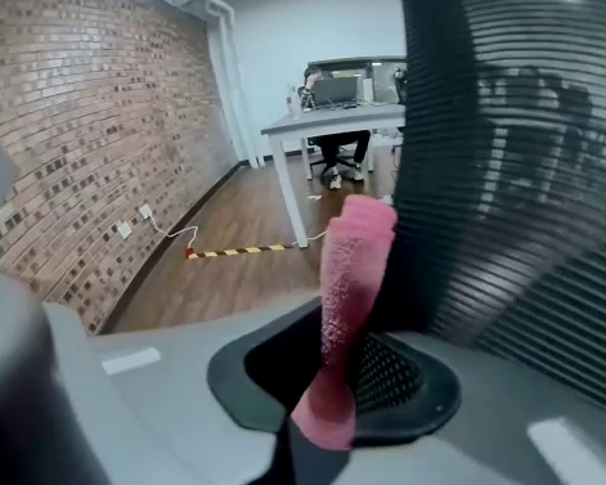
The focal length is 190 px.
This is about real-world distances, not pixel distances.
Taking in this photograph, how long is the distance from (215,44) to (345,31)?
183.1 centimetres

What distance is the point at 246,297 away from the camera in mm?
1073

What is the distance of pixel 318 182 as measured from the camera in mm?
1987

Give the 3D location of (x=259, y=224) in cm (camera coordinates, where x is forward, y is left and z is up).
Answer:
(159.5, 35.9, 14.1)

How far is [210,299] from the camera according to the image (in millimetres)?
1115

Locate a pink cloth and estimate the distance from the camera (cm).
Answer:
(351, 295), 7.9 cm

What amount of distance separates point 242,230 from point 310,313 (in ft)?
5.137

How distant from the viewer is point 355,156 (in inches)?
71.47

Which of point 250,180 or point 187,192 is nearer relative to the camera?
point 187,192

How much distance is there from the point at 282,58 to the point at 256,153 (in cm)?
142.8

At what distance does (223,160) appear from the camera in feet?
8.381

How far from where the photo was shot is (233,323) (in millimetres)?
78

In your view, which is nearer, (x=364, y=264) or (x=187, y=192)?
(x=364, y=264)

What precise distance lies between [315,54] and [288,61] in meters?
0.371

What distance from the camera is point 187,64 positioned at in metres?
1.573

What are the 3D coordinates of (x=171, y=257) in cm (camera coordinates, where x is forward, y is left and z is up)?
(148.6, 105.7, -15.4)

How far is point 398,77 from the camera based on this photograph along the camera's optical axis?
1.597 meters

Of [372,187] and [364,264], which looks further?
[372,187]
